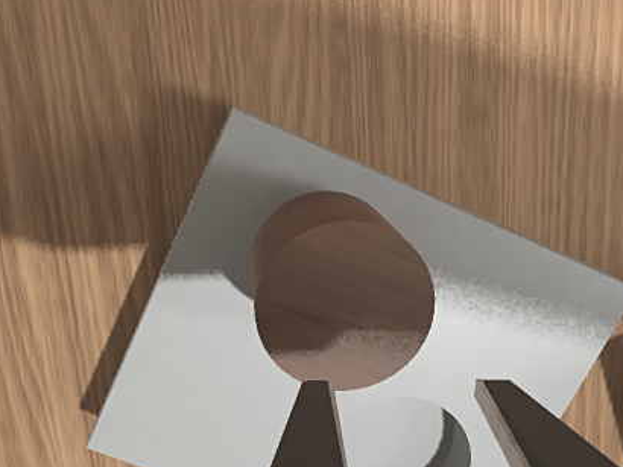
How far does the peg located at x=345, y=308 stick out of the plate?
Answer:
~35 mm.
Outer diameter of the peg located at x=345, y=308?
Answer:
~46 mm.
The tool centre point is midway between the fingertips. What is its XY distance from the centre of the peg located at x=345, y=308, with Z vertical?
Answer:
~13 mm.
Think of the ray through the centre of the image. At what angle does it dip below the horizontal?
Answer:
~72 degrees.
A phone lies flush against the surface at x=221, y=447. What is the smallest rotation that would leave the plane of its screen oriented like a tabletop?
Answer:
~0 degrees.
